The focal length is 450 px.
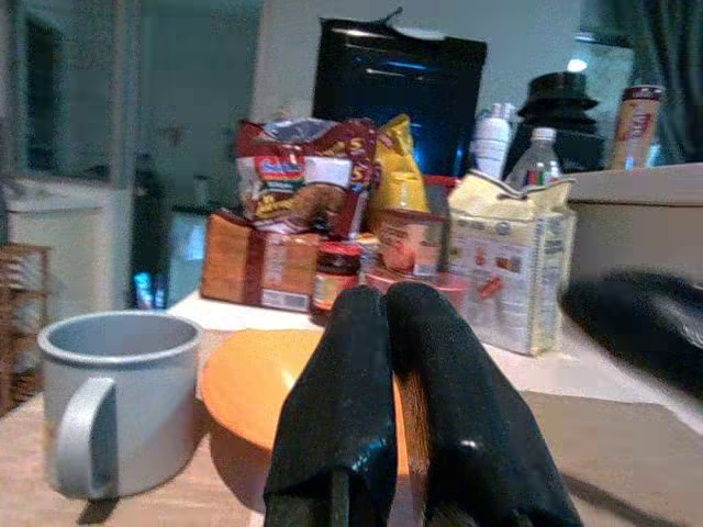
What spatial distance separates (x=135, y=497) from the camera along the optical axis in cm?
22.1

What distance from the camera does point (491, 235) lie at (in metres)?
0.516

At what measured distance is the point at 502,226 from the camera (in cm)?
50.3

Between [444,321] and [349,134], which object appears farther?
[349,134]

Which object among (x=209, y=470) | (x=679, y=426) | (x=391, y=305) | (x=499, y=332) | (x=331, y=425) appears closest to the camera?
(x=331, y=425)

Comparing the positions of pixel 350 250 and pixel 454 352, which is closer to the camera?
pixel 454 352

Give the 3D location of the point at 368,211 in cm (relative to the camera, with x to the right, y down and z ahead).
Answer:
(1.8, -6.8, 59.6)

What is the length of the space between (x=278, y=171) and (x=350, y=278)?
0.547 ft

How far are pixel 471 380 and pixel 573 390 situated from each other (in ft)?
1.337

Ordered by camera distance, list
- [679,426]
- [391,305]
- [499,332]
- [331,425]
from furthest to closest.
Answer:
[499,332] > [679,426] > [391,305] > [331,425]

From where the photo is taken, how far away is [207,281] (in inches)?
23.34

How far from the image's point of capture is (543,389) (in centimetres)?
41.0

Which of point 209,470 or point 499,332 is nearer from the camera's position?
point 209,470

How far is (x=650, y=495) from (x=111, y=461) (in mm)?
299

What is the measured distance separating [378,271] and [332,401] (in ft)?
1.494

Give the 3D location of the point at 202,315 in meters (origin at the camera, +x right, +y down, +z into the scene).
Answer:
(-0.175, 0.061, 0.513)

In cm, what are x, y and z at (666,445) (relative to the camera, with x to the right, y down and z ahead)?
(23.0, 13.5, 33.0)

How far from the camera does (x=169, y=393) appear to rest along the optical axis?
8.86 inches

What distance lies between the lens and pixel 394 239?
1.673 ft

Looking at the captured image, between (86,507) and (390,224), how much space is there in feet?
1.256

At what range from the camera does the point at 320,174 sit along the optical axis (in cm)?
55.7

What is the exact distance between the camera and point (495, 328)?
521 mm

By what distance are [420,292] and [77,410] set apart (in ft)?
0.552
